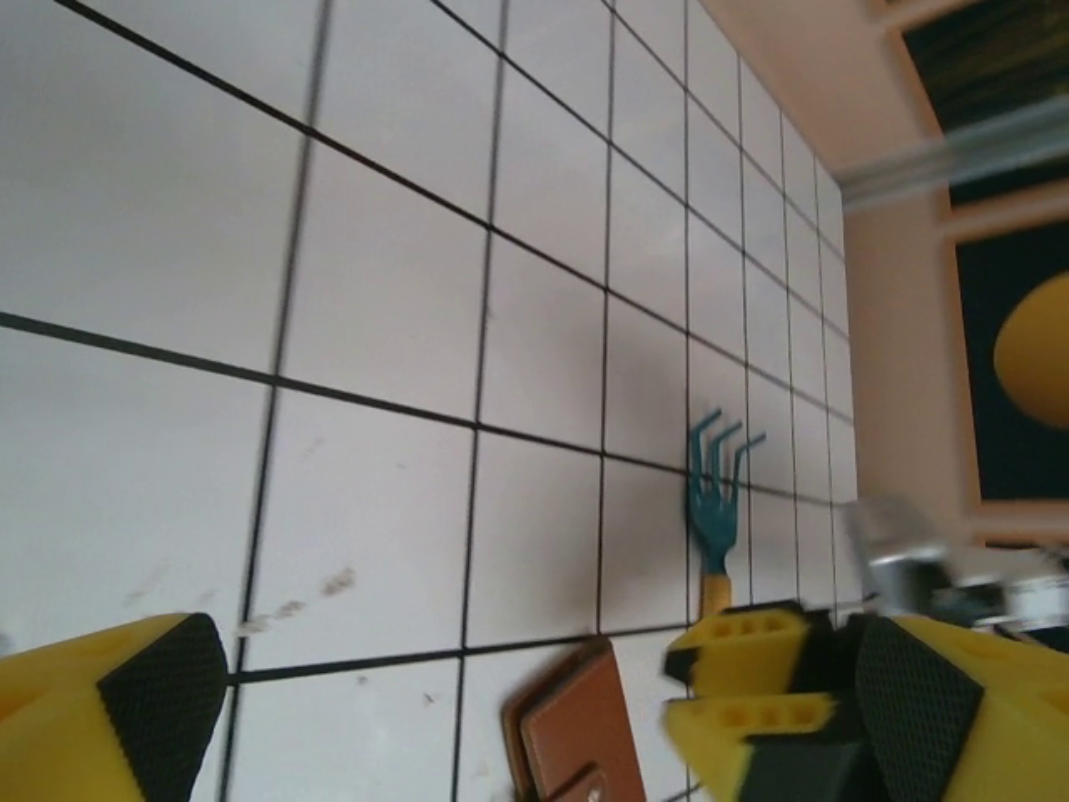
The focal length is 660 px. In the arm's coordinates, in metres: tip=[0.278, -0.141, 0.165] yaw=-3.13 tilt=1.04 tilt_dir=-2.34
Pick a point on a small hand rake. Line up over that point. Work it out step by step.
Small hand rake: pixel (719, 510)
Going straight down, the gripper lands at: (132, 588)
Gap right in the picture ≈ 0.367 m
Gap up in the picture ≈ 0.033 m
Picture right, in the arm's axes = (cos(yaw), sin(yaw)) = (cos(-3.13), sin(-3.13)) = (-1.000, -0.012)
Picture up, in the arm's axes = (-sin(yaw), cos(yaw)) = (0.012, -1.000)
Move = gap right × picture right + gap up × picture up = 0.367 × (-1.000, -0.012) + 0.033 × (0.012, -1.000) = (-0.367, -0.037) m
Goal = tip + move = (0.278, -0.141) + (-0.367, -0.037) = (-0.089, -0.178) m
Length of the move = √((-0.367)² + (-0.037)²) = 0.369 m
Lined up already (within 0.02 m)? 0.369 ≥ 0.02, so no
